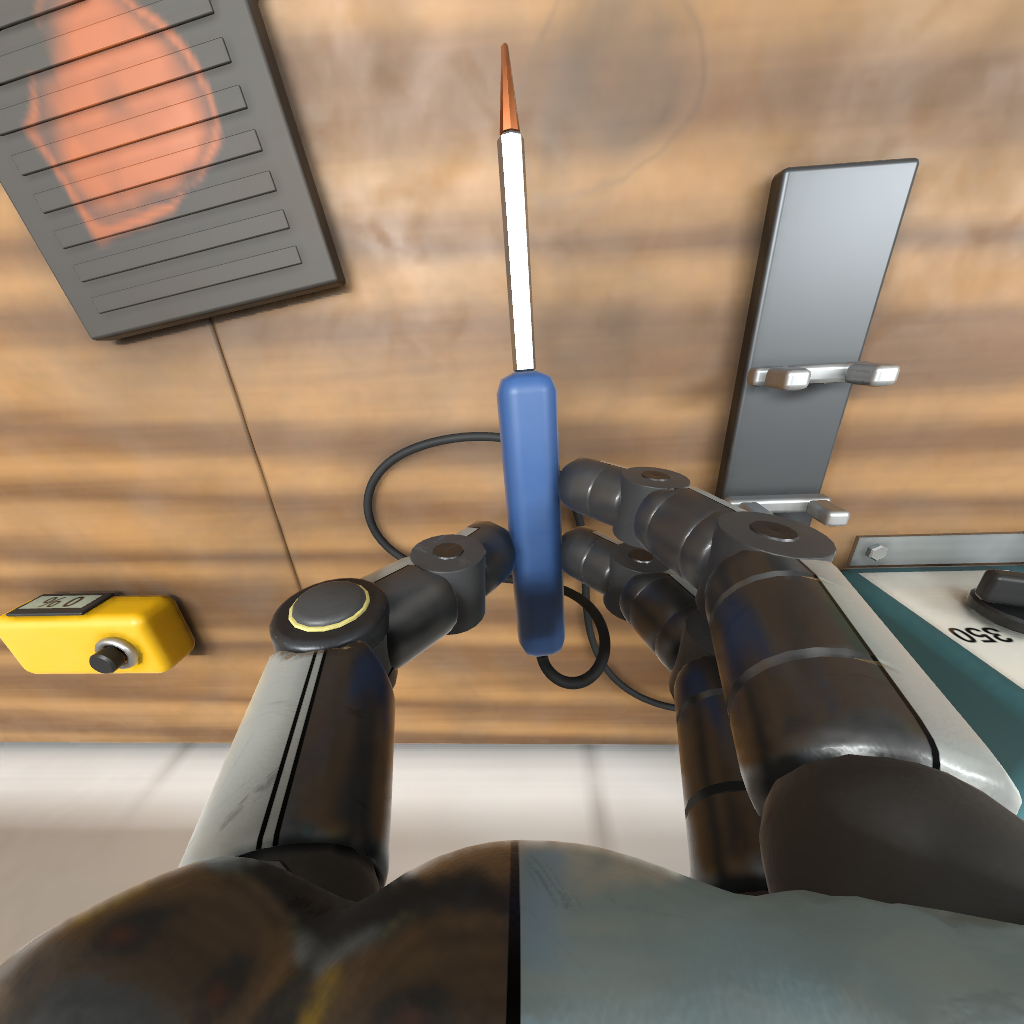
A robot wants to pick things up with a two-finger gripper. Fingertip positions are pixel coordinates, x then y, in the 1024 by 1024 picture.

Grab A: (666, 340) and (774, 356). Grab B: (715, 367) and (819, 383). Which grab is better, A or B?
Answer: B

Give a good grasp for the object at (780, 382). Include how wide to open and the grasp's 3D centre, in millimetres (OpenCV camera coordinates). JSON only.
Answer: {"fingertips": [[759, 406], [772, 342]], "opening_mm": 32, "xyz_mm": [134, -72, 201]}

